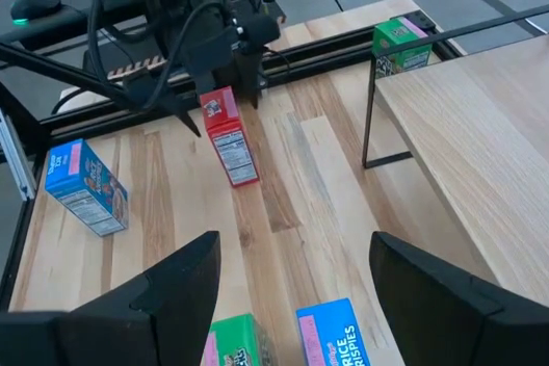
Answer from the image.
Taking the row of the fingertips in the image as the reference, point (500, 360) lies below it.
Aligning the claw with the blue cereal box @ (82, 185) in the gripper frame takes 229 mm to the left and 80 mm down.
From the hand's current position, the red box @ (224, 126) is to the left.
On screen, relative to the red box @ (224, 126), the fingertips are lower.
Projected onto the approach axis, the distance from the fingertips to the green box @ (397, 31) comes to 394 mm.
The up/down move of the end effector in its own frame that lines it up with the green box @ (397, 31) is 96 mm up.
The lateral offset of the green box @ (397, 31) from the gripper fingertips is 164 mm to the right.
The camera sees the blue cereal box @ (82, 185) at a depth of 398 mm.
